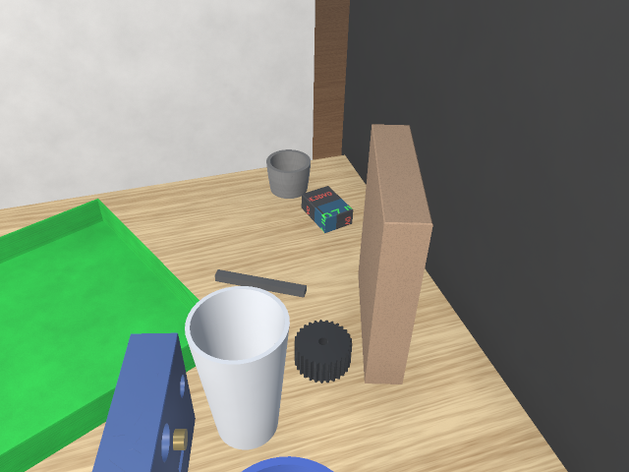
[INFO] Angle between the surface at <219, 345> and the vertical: 5 deg
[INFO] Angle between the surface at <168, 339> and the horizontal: 0 deg
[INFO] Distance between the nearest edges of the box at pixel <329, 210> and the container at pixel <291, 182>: 2 centimeters
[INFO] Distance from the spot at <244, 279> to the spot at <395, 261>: 21 centimeters
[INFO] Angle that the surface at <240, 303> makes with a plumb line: 5 deg
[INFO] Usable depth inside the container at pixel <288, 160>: 3 centimeters
